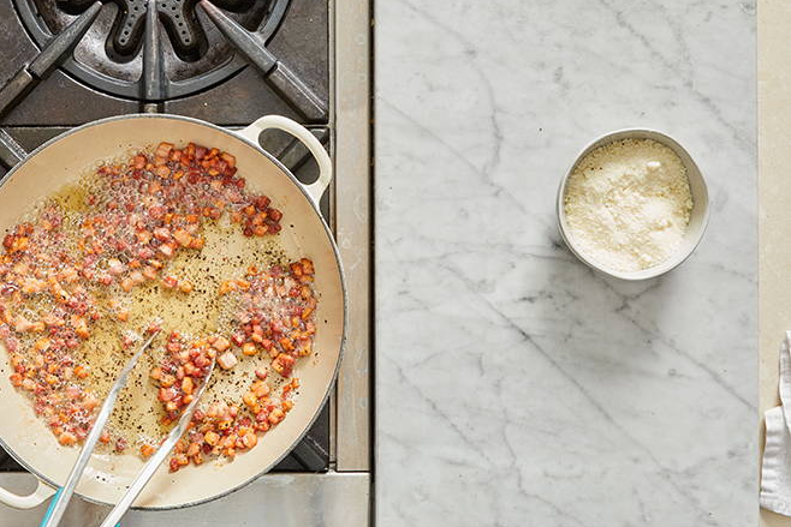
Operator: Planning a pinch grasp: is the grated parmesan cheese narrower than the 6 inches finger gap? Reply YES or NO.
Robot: YES
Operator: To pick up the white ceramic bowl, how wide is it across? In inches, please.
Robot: Maybe 4.8 inches.
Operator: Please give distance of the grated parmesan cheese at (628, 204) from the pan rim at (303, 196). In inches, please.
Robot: 10.4 inches or so.
